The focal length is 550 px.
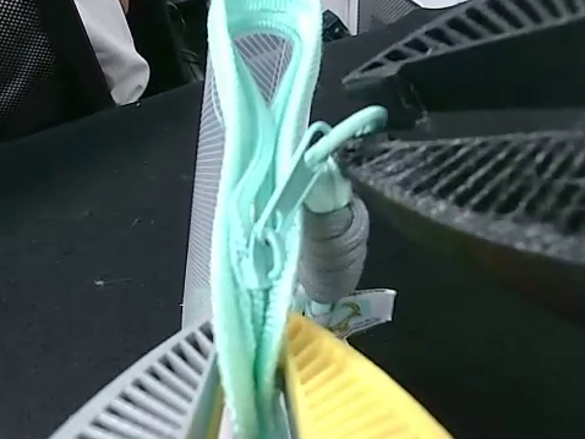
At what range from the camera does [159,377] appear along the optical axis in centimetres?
11.1

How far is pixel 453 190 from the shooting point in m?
0.095

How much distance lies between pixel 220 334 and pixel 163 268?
267mm

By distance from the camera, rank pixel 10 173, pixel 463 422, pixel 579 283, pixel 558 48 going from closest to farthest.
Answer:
pixel 579 283
pixel 558 48
pixel 463 422
pixel 10 173

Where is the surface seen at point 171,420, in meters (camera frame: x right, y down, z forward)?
(-0.022, 0.036, 0.100)

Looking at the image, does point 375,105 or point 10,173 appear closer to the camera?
point 375,105

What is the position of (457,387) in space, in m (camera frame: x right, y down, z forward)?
(0.081, 0.083, 0.272)

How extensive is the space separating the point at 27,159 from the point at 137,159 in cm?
11.1

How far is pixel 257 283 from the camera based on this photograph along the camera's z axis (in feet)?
0.380

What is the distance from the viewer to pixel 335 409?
0.095 meters

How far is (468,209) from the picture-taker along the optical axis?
90 mm

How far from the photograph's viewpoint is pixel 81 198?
43.6 cm

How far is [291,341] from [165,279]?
0.255 meters

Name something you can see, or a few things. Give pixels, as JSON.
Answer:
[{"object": "mint-edged grey mesh pouch", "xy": [256, 127]}]

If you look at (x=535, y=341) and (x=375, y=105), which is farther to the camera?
(x=535, y=341)

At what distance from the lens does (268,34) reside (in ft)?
0.478

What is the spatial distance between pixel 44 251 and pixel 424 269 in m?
0.273

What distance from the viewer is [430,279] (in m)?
0.316
